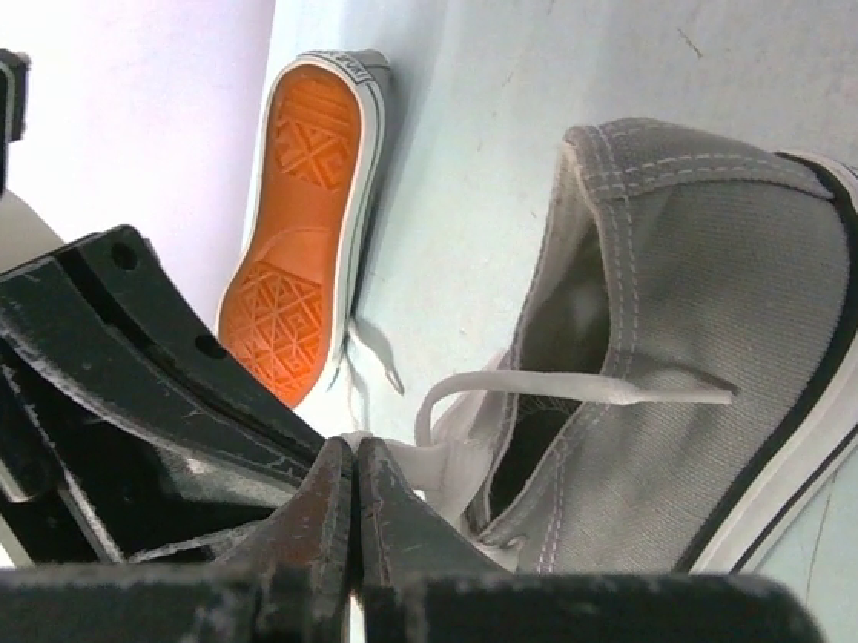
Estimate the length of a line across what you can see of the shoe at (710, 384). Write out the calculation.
True span ≈ 7.5 cm
Edges: (533, 284), (842, 458)
Span in the image = √((842 - 533)² + (458 - 284)²) = 355 px
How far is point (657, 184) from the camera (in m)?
0.12
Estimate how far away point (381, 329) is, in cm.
38.3
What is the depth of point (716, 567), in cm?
15.5
